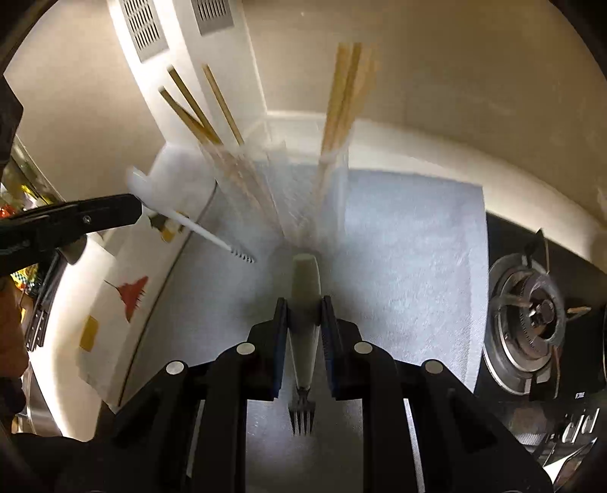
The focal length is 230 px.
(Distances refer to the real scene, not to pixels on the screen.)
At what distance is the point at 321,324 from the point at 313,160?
11.2 cm

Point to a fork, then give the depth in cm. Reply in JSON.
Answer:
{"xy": [303, 341], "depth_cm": 11.8}

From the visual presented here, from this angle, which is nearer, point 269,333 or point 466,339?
point 269,333

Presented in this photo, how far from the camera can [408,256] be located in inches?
9.92

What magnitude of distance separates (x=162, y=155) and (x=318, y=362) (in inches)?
16.33

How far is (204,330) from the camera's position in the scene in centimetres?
24.7

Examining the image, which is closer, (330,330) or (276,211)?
(330,330)

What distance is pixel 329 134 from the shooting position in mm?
143

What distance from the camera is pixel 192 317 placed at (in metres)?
0.256

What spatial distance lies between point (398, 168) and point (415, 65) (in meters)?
0.177

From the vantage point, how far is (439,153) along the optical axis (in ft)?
1.054

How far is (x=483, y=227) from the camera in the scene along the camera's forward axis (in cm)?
23.2

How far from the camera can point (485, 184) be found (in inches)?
12.01

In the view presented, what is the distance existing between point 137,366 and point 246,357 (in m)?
0.274

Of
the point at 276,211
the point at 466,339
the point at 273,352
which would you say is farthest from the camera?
the point at 276,211

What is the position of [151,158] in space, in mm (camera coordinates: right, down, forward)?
(-271, -165, 334)

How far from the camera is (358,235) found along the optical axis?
0.939 feet

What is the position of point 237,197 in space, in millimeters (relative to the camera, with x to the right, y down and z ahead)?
(-73, -58, 251)
